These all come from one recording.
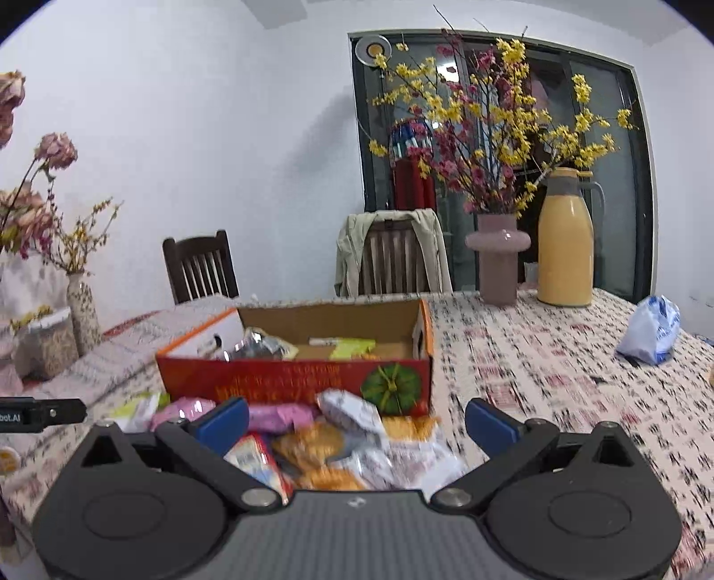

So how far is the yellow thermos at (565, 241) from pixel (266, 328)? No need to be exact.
Close to 64 centimetres.
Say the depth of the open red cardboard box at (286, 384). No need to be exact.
It's 33 centimetres away.
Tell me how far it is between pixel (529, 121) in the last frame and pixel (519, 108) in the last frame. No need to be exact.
About 3 centimetres.
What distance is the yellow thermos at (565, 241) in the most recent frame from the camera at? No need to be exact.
Estimated at 60 centimetres.
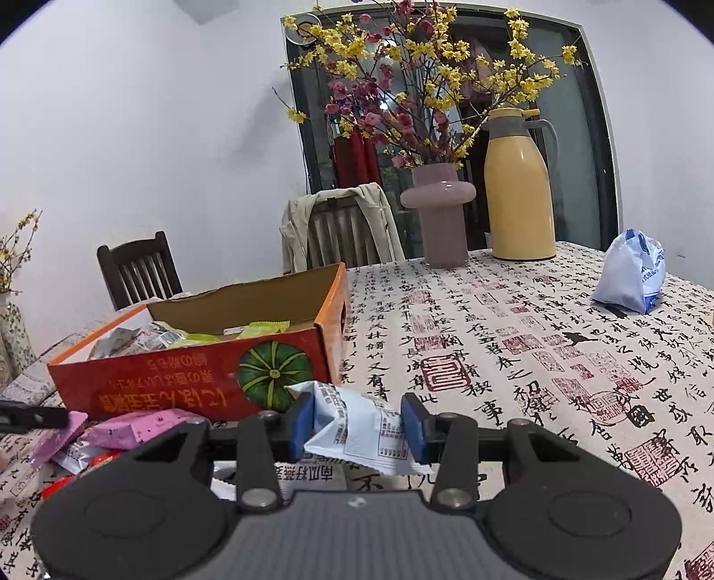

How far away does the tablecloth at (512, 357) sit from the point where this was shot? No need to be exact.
Around 26 centimetres.
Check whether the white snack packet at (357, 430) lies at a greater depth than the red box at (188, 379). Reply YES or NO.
NO
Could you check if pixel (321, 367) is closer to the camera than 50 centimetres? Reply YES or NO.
YES
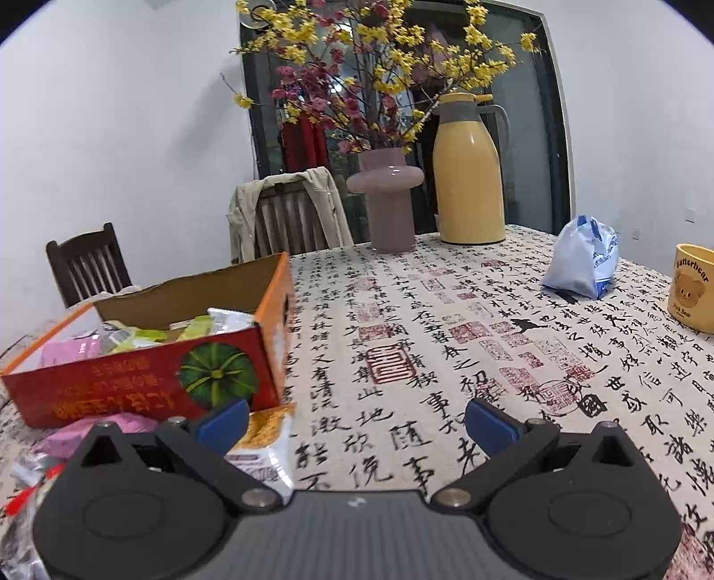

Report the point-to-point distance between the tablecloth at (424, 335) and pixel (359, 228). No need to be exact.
Straight line: 198 centimetres.
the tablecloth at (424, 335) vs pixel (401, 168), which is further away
It would be pixel (401, 168).
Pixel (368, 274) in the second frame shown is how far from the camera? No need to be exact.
67 centimetres from the camera.
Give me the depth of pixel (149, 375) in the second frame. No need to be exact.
About 23 centimetres.
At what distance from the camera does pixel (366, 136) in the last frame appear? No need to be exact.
Roughly 55 centimetres from the viewpoint.
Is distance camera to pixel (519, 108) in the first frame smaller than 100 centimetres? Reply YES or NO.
YES
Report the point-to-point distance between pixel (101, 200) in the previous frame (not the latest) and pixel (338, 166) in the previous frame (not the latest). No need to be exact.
About 108 centimetres, straight-line.
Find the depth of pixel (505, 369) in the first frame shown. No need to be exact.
Somewhere near 40 centimetres.
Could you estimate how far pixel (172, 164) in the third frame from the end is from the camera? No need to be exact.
About 102 centimetres.
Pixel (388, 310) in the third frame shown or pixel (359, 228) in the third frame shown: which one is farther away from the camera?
Pixel (359, 228) in the third frame shown is the more distant one.
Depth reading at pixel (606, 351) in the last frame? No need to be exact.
Estimated at 23 centimetres.
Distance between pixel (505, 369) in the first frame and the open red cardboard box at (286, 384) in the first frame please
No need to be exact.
They're about 28 centimetres apart.
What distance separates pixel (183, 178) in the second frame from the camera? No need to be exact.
I'd estimate 144 centimetres.
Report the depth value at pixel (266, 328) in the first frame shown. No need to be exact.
56 centimetres, roughly.
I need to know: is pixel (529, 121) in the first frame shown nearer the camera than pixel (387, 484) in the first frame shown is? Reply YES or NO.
NO
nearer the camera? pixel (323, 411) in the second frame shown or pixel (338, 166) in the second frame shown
Pixel (323, 411) in the second frame shown is closer.
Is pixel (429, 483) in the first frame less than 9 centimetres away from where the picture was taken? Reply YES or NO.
NO
